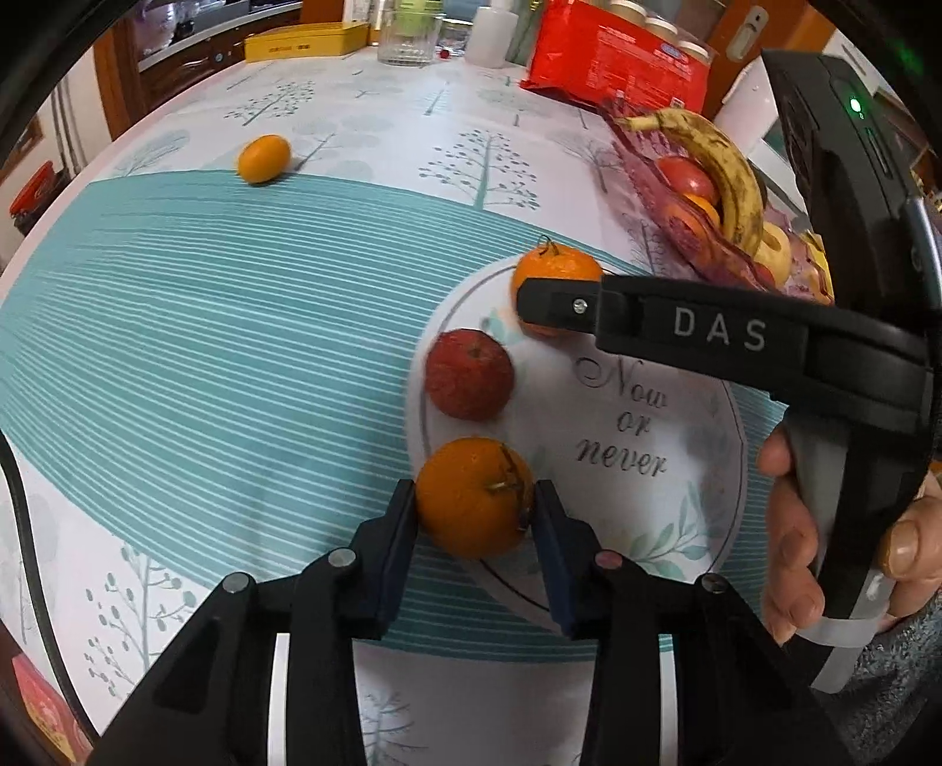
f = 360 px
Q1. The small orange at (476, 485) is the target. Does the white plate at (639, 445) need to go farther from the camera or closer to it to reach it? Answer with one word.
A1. closer

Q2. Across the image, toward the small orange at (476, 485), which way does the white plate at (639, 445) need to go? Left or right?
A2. left

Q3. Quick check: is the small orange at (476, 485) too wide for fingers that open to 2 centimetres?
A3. yes

